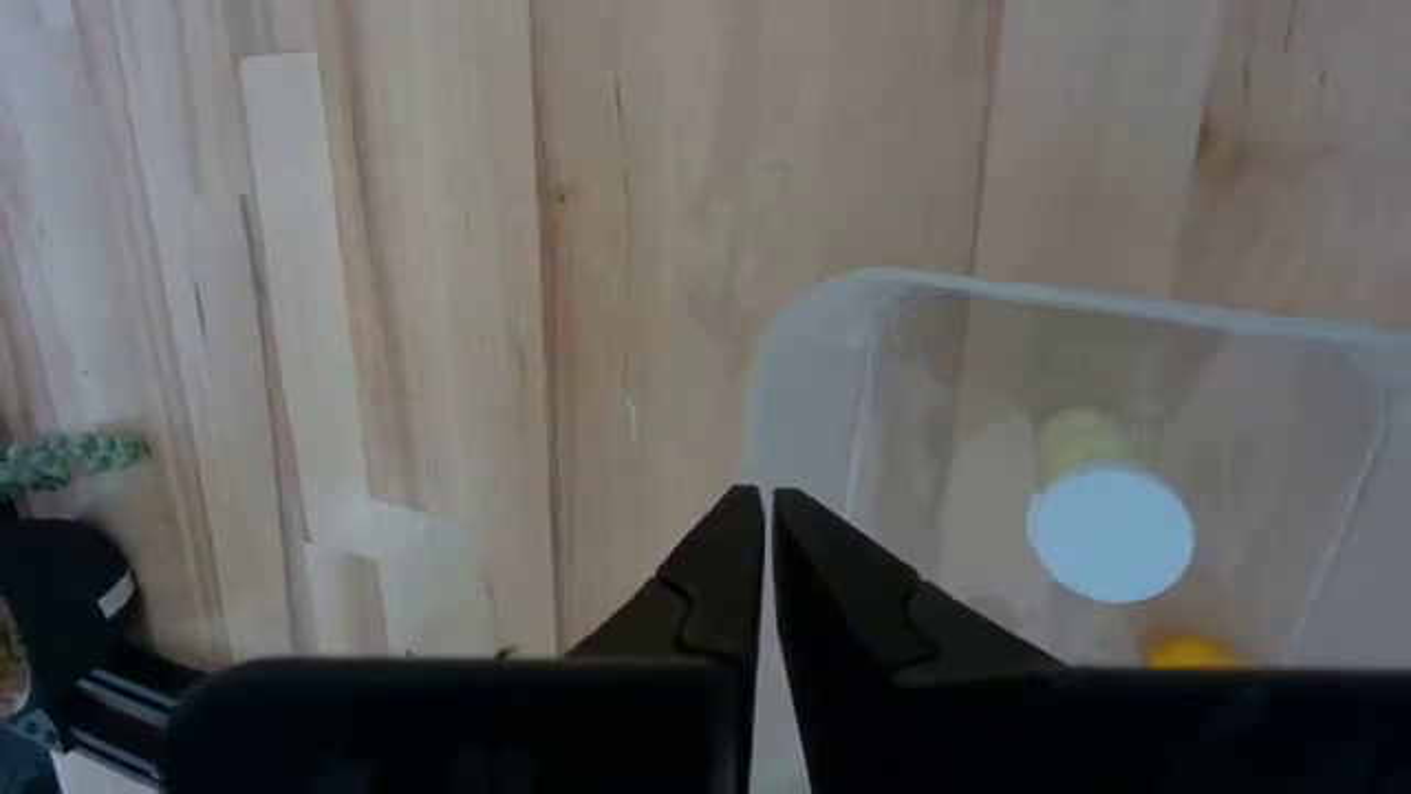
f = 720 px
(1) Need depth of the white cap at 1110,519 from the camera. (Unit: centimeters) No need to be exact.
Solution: About 14 cm.
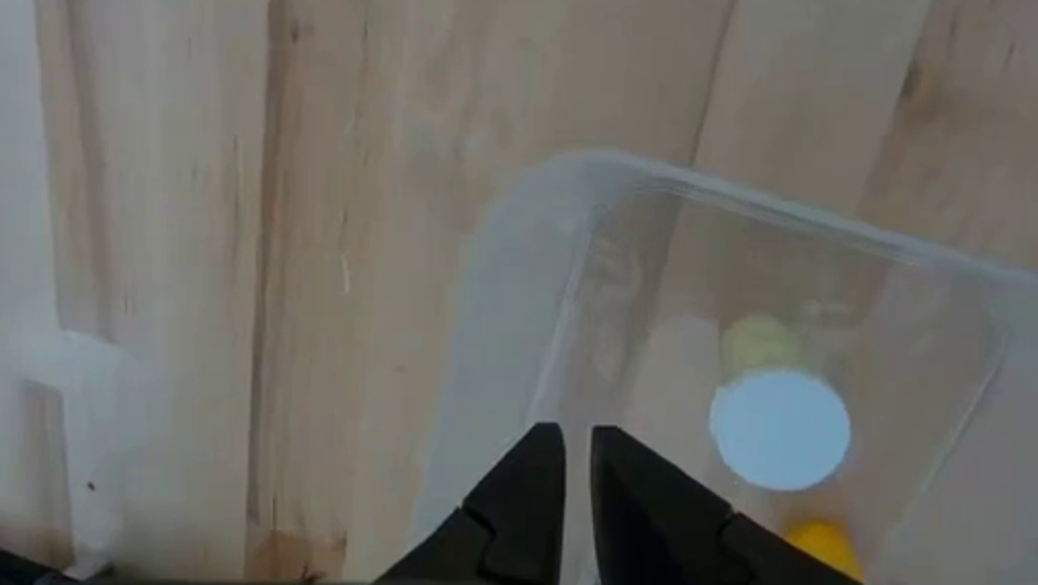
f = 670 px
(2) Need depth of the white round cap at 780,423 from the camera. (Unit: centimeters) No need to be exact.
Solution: About 14 cm.
